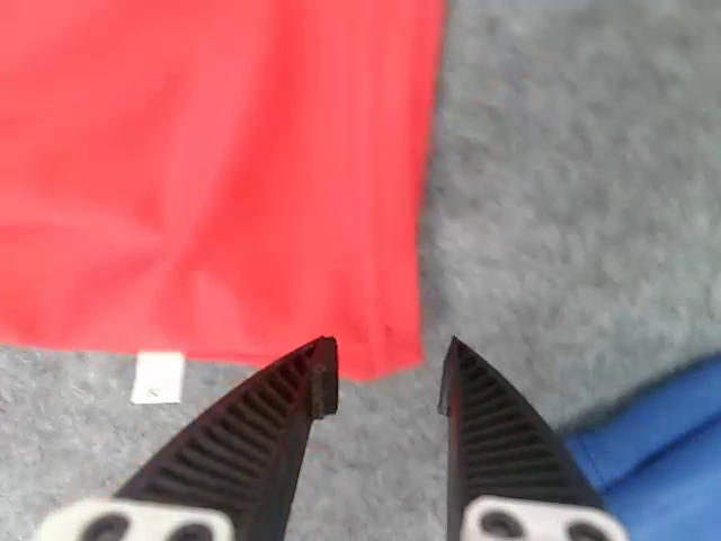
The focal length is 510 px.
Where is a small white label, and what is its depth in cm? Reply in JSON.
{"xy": [158, 375], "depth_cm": 18.8}
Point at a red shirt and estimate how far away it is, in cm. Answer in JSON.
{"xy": [383, 339], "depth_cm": 18.0}
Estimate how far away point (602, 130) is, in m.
0.153
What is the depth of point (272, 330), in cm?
17.9
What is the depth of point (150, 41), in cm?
14.4
